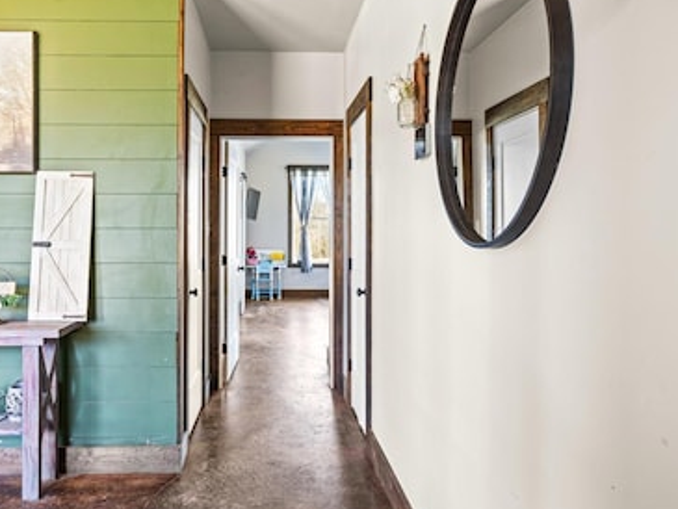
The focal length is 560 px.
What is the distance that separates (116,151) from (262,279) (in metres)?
7.26

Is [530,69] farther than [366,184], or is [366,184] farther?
[366,184]

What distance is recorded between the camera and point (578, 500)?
118cm

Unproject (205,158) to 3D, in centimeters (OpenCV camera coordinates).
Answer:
(-104, -74, 415)

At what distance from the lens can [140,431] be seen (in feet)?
9.95

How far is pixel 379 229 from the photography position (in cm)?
314

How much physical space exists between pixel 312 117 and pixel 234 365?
7.87ft

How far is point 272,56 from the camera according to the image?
4.51 m

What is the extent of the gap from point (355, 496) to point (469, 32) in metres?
2.23

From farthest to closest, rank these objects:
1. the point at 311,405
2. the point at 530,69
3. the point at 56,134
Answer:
1. the point at 311,405
2. the point at 56,134
3. the point at 530,69

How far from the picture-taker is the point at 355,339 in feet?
12.9

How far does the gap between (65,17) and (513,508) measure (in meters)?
3.06

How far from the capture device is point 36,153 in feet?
9.33

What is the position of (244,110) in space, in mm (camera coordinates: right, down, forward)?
(-798, -1202, 4496)

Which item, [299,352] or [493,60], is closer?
[493,60]

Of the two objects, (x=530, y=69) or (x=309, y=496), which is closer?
(x=530, y=69)

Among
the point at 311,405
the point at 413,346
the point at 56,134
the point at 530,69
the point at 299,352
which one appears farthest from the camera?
the point at 299,352

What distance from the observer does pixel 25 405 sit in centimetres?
263

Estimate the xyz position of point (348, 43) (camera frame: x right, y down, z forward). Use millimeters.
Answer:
(61, -1651, 4264)

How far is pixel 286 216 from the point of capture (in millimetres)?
10534

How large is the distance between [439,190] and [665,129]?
1.09m

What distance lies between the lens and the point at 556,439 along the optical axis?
1.25 m

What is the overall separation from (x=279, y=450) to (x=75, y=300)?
1.48m
